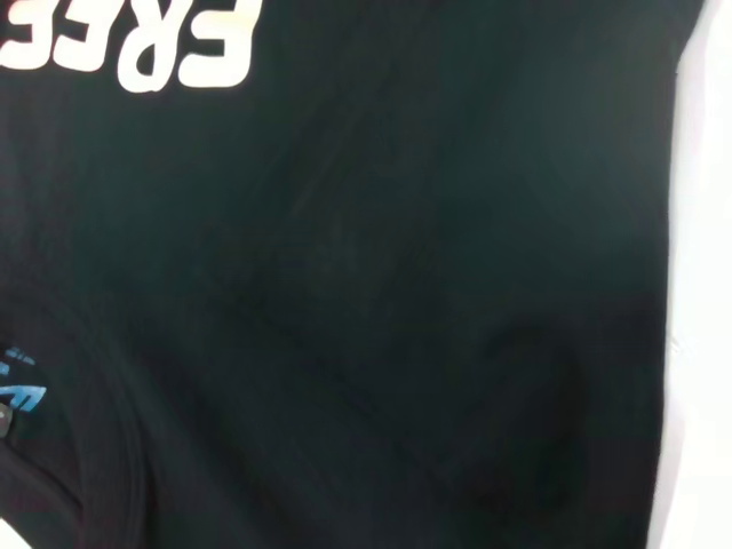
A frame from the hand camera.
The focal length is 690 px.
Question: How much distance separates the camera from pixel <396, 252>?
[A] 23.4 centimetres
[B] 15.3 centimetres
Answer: [A]

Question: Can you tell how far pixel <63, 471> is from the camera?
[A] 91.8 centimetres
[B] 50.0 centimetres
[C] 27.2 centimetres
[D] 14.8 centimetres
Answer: [C]

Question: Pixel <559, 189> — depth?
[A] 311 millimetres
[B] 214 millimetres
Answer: [B]

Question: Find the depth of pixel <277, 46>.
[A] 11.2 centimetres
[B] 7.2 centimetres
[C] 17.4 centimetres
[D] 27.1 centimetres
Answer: [D]

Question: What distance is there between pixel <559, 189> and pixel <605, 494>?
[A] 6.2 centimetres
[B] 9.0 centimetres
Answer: [B]

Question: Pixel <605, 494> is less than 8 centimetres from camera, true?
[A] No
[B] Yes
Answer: [A]

